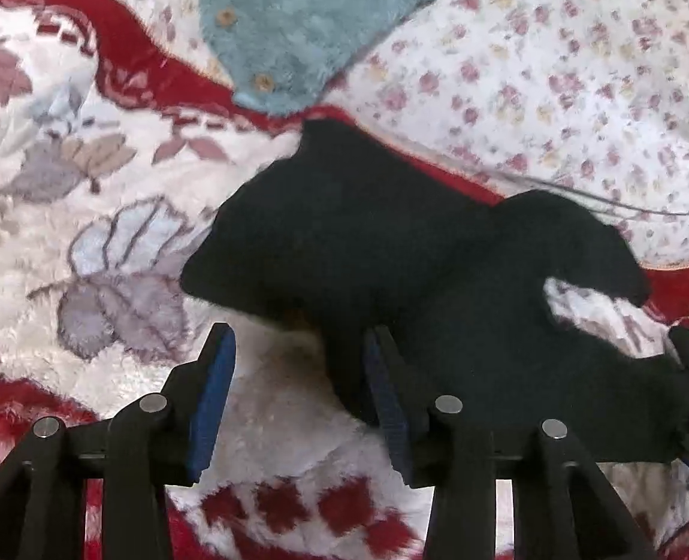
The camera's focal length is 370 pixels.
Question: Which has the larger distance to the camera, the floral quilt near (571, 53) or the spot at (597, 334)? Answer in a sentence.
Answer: Between the floral quilt near (571, 53) and the spot at (597, 334), the object deeper in the scene is the floral quilt near (571, 53).

